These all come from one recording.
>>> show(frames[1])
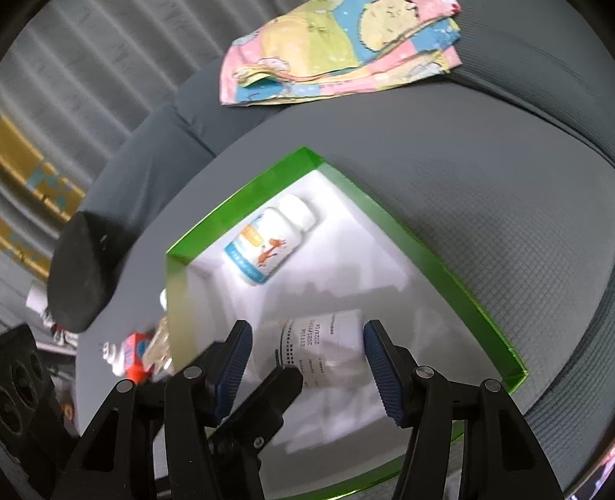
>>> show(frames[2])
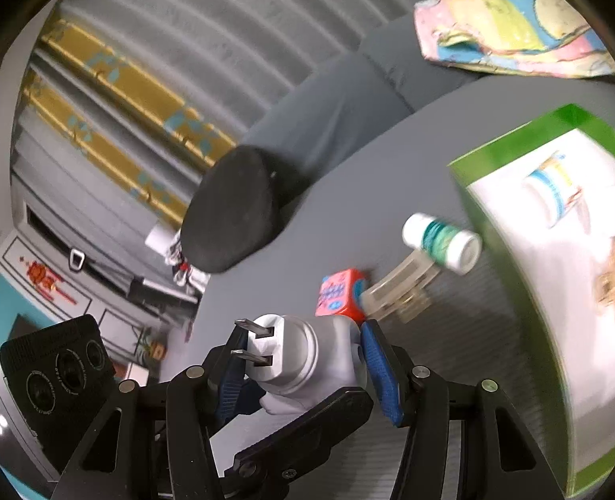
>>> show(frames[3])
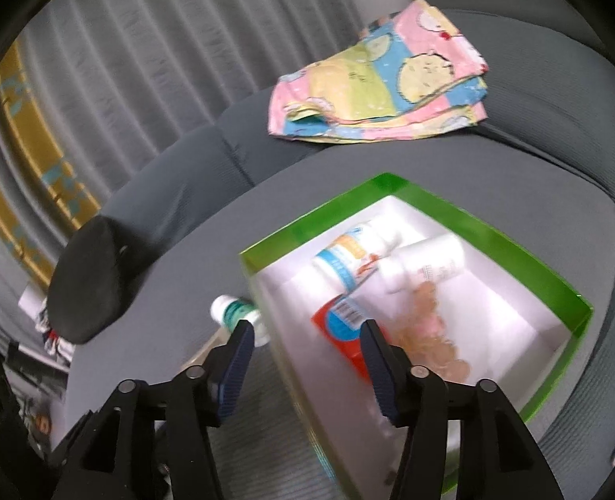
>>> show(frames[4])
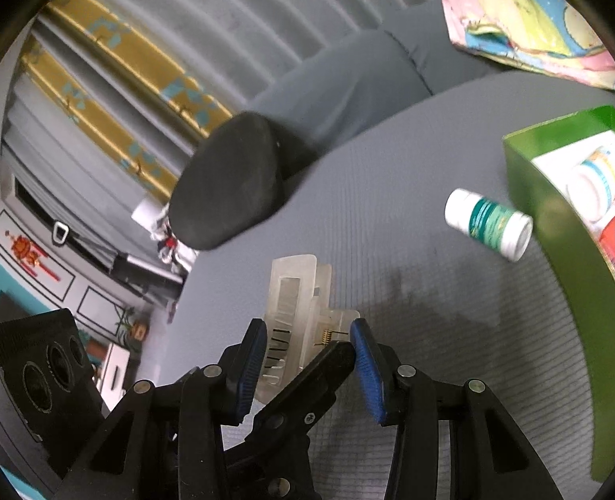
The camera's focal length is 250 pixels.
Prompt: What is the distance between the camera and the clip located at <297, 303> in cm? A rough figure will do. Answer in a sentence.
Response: The scene depth at the clip located at <297, 303> is 13 centimetres.

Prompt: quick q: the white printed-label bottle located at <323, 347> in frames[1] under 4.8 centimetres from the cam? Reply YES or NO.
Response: NO

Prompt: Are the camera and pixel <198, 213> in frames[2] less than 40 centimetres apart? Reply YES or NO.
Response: NO

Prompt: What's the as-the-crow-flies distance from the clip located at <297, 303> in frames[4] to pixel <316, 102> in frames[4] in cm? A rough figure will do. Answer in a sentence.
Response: The straight-line distance between the clip located at <297, 303> in frames[4] and pixel <316, 102> in frames[4] is 51 centimetres.

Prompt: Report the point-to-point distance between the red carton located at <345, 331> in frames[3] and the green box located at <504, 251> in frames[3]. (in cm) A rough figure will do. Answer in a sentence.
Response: From the red carton located at <345, 331> in frames[3] to the green box located at <504, 251> in frames[3] it is 15 centimetres.

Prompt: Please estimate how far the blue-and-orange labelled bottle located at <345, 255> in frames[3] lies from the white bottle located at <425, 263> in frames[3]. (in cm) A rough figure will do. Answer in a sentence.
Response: In the real scene, the blue-and-orange labelled bottle located at <345, 255> in frames[3] and the white bottle located at <425, 263> in frames[3] are separated by 7 centimetres, point to point.

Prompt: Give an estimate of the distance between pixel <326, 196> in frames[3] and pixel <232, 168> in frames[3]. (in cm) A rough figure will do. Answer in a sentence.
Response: Measured in 3D, the distance from pixel <326, 196> in frames[3] to pixel <232, 168> in frames[3] is 29 centimetres.

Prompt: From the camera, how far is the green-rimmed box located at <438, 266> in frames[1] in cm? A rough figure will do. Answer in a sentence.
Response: The green-rimmed box located at <438, 266> in frames[1] appears at a camera distance of 12 centimetres.

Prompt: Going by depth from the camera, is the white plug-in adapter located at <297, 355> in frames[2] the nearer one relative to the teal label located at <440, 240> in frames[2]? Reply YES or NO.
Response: YES

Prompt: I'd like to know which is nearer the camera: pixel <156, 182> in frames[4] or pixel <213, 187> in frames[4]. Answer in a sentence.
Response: In the depth comparison of pixel <156, 182> in frames[4] and pixel <213, 187> in frames[4], the closer one is pixel <213, 187> in frames[4].

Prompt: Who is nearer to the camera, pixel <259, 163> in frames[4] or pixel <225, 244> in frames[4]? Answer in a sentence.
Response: Pixel <259, 163> in frames[4] and pixel <225, 244> in frames[4] differ in depth, and the closer of them is pixel <259, 163> in frames[4].

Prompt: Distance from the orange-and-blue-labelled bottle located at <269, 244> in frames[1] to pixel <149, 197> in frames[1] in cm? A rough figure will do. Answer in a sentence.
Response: Taking depth into account, pixel <149, 197> in frames[1] and the orange-and-blue-labelled bottle located at <269, 244> in frames[1] are 52 centimetres apart.

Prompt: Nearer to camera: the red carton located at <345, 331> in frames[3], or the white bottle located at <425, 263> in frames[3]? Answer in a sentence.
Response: The red carton located at <345, 331> in frames[3] and the white bottle located at <425, 263> in frames[3] differ in depth, and the closer of them is the red carton.

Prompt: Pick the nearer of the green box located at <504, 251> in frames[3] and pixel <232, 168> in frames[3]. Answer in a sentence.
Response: The green box located at <504, 251> in frames[3] and pixel <232, 168> in frames[3] differ in depth, and the closer of them is the green box located at <504, 251> in frames[3].

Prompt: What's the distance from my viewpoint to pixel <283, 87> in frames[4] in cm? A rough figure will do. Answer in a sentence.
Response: The range from the camera to pixel <283, 87> in frames[4] is 48 centimetres.

